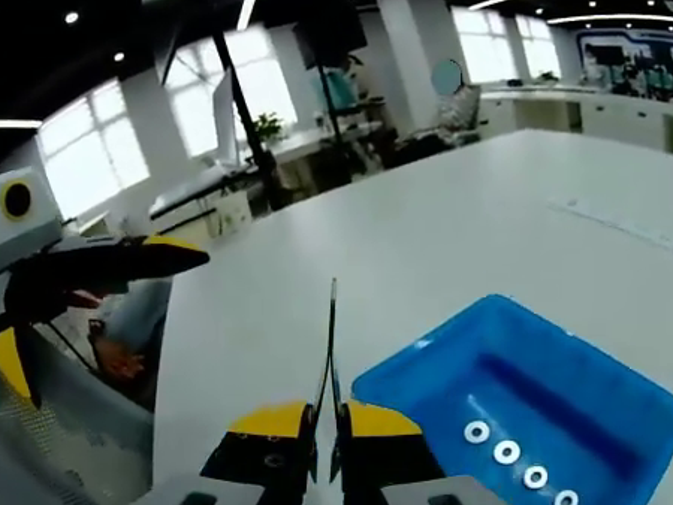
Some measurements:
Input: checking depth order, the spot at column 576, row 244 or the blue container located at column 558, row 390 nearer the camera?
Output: The blue container located at column 558, row 390.
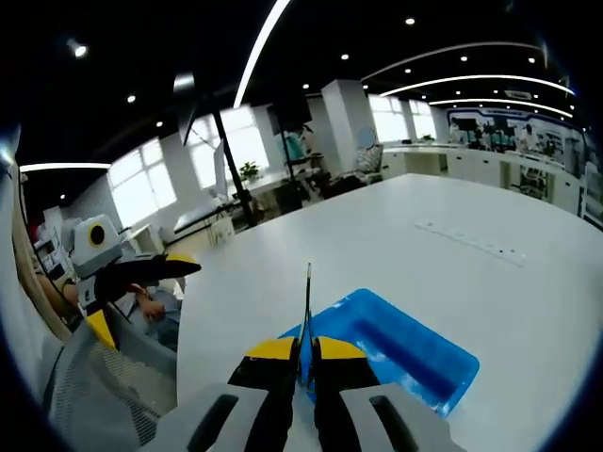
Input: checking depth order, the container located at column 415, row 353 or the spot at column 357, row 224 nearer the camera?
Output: The container located at column 415, row 353.
